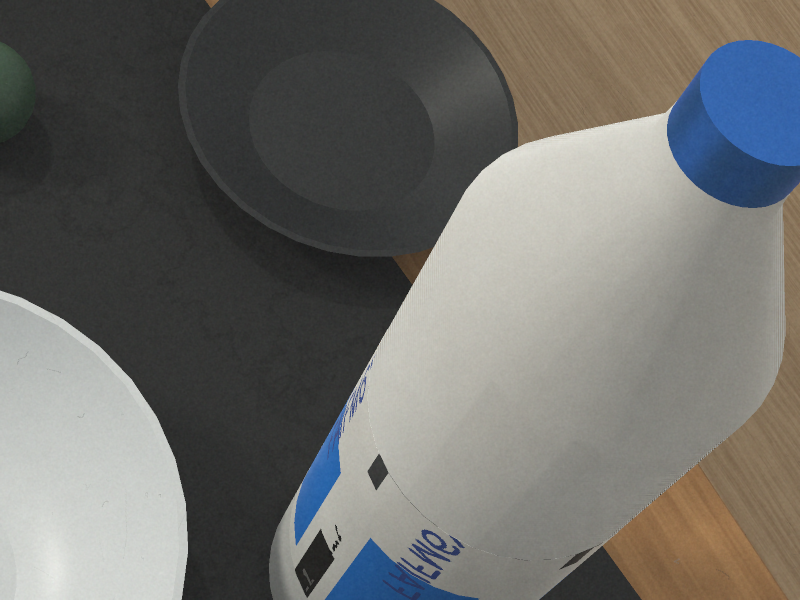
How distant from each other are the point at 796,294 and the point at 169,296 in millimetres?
1058

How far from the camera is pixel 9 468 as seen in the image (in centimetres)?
53.2

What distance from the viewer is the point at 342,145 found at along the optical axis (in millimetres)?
640

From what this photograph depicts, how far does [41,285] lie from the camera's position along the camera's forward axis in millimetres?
578

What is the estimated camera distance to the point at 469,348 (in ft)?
1.124

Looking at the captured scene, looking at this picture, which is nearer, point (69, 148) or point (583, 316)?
point (583, 316)

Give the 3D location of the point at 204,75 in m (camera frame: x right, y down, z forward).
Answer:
(-0.082, -0.094, 0.622)

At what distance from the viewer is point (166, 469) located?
50.0 cm

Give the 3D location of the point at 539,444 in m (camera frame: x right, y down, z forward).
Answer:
(0.032, 0.034, 0.346)

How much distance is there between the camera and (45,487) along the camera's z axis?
0.529 m

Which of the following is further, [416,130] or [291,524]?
[416,130]

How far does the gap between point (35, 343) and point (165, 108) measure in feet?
0.490

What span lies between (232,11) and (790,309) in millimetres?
1001

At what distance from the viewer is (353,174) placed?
63.4 centimetres

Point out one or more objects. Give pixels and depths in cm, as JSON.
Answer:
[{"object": "plate", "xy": [344, 117], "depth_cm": 64.7}]

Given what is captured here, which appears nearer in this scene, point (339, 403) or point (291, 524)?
point (291, 524)

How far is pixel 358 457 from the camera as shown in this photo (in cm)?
42.7

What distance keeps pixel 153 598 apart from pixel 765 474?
1.021 metres
